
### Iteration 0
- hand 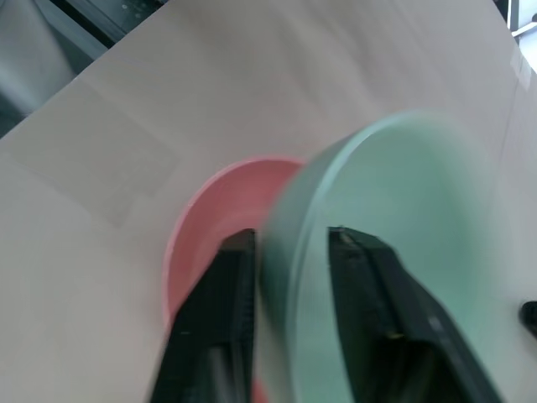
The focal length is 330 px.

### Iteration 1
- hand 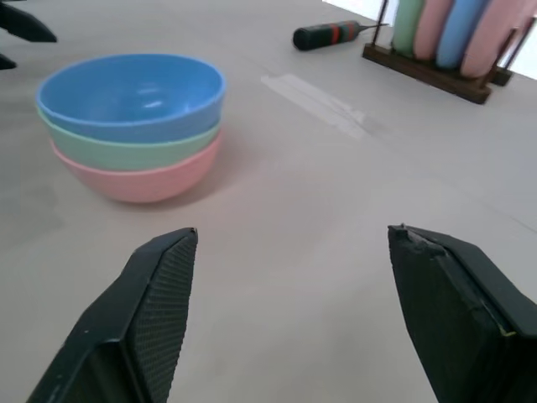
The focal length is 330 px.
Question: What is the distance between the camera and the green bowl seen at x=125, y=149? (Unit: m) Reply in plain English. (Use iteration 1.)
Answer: Its depth is about 0.219 meters.

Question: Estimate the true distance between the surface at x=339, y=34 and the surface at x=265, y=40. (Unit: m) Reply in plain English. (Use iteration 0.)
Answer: Just about 0.093 meters.

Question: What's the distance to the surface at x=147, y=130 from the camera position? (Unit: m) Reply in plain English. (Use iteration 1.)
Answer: The depth is 0.215 meters.

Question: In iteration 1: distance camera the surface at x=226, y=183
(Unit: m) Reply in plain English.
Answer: That's 0.300 meters.

